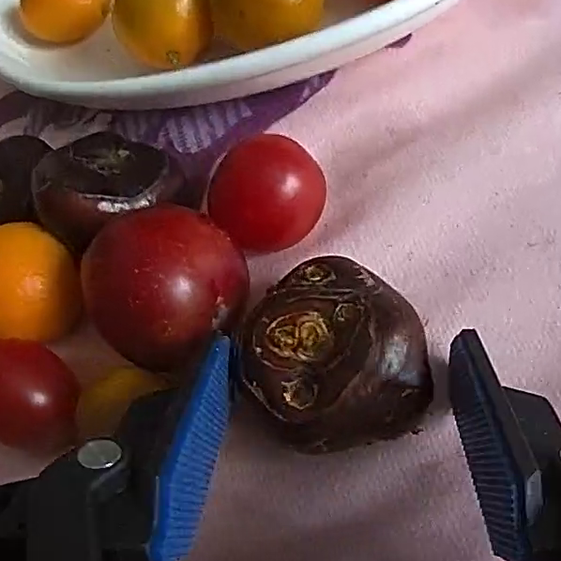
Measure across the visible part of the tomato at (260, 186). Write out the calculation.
True size ≈ 2.9 cm
Edge pixels: (226, 155), (310, 232)
Size in pixels = √((310 - 226)² + (232 - 155)²) = 114 px
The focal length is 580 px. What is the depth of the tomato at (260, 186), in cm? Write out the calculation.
Distance from the camera = focal length · true size / size in pixels = 580 · 2.9 / 114 = 14.8 cm
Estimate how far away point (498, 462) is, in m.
0.081
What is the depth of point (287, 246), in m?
0.147
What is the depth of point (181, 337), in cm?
11.7
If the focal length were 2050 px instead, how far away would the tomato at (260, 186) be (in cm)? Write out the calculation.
Distance from the camera = focal length · true size / size in pixels = 2050 · 2.9 / 114 = 52.1 cm
